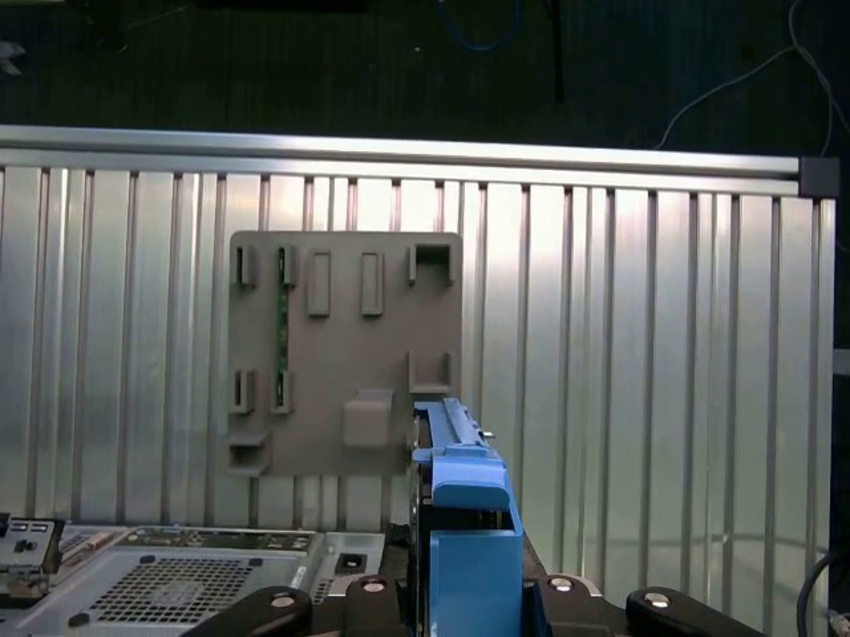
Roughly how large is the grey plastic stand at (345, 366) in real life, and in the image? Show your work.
Real size: about 21.5 cm
Edge pixels: (345, 232), (345, 474)
Size in the image = 474 - 232 = 242 px
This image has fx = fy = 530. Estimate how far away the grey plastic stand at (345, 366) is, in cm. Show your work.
Depth = focal length * real size / size in the image = 530 * 21.5 / 242 = 47.1 cm
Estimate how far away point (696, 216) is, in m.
0.491
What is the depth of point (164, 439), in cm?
46.9
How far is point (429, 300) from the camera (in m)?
0.470
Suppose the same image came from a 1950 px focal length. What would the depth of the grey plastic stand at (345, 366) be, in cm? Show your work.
Depth = focal length * real size / size in the image = 1950 * 21.5 / 242 = 173.2 cm
